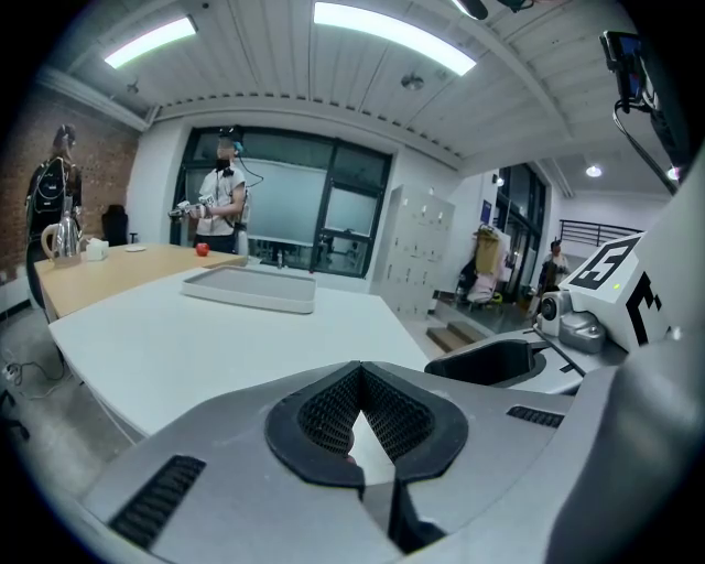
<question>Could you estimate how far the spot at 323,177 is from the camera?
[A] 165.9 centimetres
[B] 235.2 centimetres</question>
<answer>[B] 235.2 centimetres</answer>
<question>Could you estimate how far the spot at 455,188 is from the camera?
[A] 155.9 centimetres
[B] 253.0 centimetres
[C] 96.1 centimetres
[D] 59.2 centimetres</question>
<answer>[B] 253.0 centimetres</answer>
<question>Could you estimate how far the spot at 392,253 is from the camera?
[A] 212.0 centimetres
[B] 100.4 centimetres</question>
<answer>[A] 212.0 centimetres</answer>
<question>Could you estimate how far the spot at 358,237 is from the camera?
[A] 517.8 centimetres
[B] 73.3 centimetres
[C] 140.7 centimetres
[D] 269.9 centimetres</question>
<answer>[D] 269.9 centimetres</answer>
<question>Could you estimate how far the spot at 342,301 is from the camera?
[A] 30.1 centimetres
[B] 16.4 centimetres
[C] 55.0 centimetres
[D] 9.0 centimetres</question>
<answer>[C] 55.0 centimetres</answer>
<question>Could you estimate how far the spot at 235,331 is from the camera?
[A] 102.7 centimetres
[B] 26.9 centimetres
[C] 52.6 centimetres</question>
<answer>[B] 26.9 centimetres</answer>
